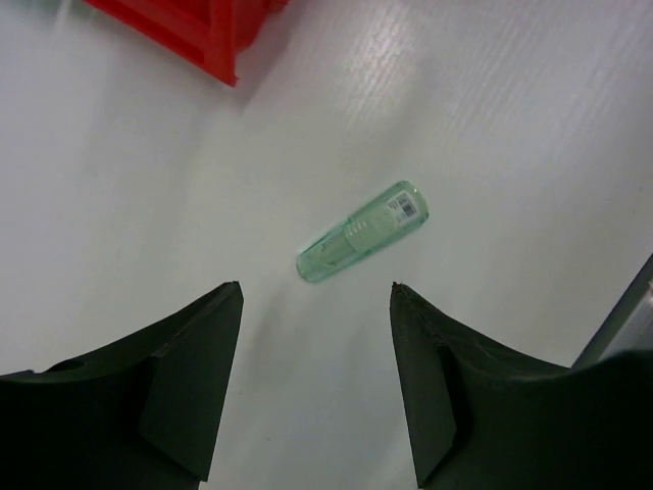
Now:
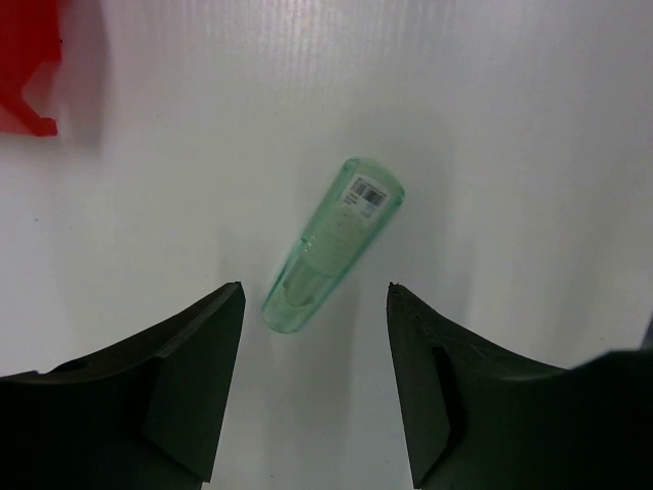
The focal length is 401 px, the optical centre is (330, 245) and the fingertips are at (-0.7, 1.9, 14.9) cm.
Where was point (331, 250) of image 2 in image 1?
[365, 234]
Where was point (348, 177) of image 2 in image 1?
[397, 190]
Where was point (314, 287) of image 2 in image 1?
[343, 255]
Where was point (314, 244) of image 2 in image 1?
[356, 225]
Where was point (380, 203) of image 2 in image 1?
[410, 215]
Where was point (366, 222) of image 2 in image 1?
[396, 224]
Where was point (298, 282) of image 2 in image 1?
[333, 247]
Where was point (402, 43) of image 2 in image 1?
[464, 124]
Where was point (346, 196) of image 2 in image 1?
[391, 202]
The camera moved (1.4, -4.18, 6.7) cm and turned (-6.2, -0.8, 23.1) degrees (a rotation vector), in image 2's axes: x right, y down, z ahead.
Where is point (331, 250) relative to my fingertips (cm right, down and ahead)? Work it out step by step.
In image 1: (365, 234)
Lens distortion: small
Without the rotation = (365, 234) rotated by (6.2, 0.8, -23.1) degrees = (355, 177)
Shift in y = 177 − 250 = -73 px
Pixels from centre = 177 − 245 = -68 px
Depth = (focal length × move down − pixels from centre × move ahead) / shift = (401 × (-4.18) − (-68) × 6.7) / (-73) = (-1676.18 − (-455.6)) / (-73) = -1220.58 / (-73) = 16.7 cm
Right of the camera = (x − centre x) × depth / focal length = (331 − 330) × 16.7 / 401 = 0.0 cm
Down from the camera = (y − centre y) × depth / focal length = (250 − 245) × 16.7 / 401 = 0.2 cm
From the fingertips = (right, down, depth) − fingertips = (0.0, 0.2, 16.7) − (-0.7, 1.9, 14.9) = (0.7, -1.7, 1.8) cm
Between the fingers? no
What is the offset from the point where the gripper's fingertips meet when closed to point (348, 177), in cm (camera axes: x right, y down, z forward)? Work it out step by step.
In image 1: (397, 190)
Lens distortion: small
Without the rotation = (397, 190) rotated by (6.2, 0.8, -23.1) degrees = (368, 122)
Shift in y = 122 − 177 = -55 px
Pixels from centre = 122 − 245 = -123 px
Depth = (focal length × move down − pixels from centre × move ahead) / shift = (401 × (-4.18) − (-123) × 6.7) / (-55) = (-1676.18 − (-824.1)) / (-55) = -852.08 / (-55) = 15.5 cm
Right of the camera = (x − centre x) × depth / focal length = (348 − 330) × 15.5 / 401 = 0.7 cm
Down from the camera = (y − centre y) × depth / focal length = (177 − 245) × 15.5 / 401 = -2.6 cm
From the fingertips = (right, down, depth) − fingertips = (0.7, -2.6, 15.5) − (-0.7, 1.9, 14.9) = (1.4, -4.5, 0.6) cm
Between the fingers? no
